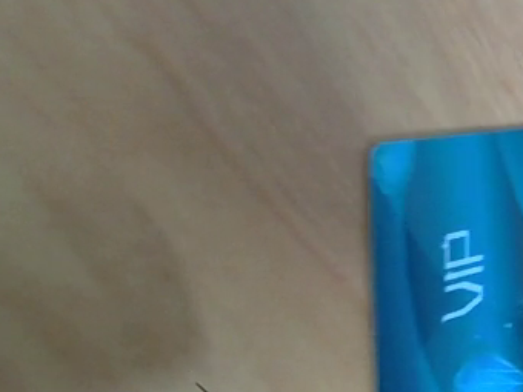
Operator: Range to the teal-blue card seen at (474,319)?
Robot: 136 mm
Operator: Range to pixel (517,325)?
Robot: 143 mm
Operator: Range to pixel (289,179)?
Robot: 112 mm
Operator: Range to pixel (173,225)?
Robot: 103 mm
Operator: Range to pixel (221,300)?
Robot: 109 mm
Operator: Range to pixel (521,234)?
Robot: 139 mm
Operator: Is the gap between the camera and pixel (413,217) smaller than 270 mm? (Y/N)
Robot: Y
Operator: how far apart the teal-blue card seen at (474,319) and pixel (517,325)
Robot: 16 mm
